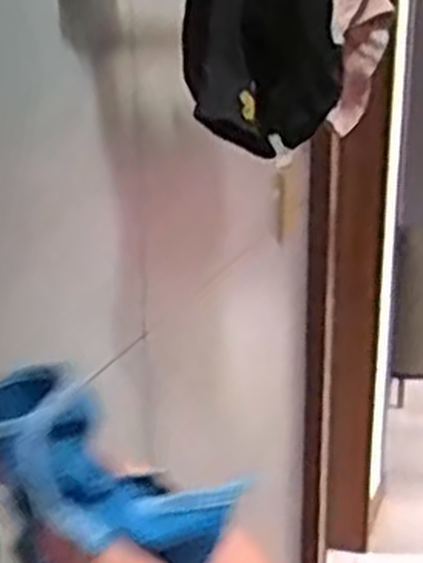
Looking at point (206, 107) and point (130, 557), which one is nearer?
point (130, 557)

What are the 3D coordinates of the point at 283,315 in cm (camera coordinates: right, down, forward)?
(10.8, 5.4, 142.0)

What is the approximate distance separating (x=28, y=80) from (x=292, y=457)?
3.557 feet

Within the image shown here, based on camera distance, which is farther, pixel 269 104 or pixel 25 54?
pixel 269 104

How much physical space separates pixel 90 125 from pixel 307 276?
82.4cm

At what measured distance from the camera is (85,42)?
0.64 m

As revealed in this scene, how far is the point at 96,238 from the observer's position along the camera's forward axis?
0.67 metres

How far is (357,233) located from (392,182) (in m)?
0.17

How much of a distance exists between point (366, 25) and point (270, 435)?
0.89 m

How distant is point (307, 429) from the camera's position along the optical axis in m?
1.56

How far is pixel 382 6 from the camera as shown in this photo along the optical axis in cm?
71.6

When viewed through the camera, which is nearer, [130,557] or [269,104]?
[130,557]

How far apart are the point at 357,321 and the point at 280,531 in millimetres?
1031

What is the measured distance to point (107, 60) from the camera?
689 mm

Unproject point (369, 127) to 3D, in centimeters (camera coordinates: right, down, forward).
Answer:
(36.6, -35.2, 230.8)

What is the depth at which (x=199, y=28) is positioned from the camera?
24.48 inches

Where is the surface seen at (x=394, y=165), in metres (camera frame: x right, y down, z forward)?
(0.448, -0.277, 2.428)

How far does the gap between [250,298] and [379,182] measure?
1.15 m

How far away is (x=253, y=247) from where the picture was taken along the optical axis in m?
1.30

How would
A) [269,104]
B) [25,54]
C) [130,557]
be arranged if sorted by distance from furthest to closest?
[269,104] → [25,54] → [130,557]

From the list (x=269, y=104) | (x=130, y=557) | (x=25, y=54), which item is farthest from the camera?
(x=269, y=104)

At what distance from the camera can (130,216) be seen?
2.445 ft

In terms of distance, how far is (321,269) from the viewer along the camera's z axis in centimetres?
149.4
